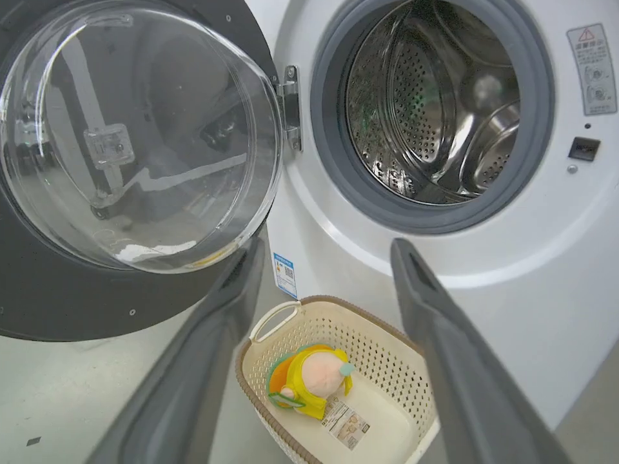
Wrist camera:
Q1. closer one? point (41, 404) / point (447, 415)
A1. Point (447, 415).

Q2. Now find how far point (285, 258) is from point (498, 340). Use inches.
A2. Approx. 17.4 in.

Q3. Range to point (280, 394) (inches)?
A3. Approx. 18.9 in.

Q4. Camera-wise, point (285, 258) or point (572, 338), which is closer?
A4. Point (572, 338).

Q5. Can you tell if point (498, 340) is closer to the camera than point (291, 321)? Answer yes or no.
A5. Yes.

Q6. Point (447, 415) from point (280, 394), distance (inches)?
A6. Approx. 18.5 in.

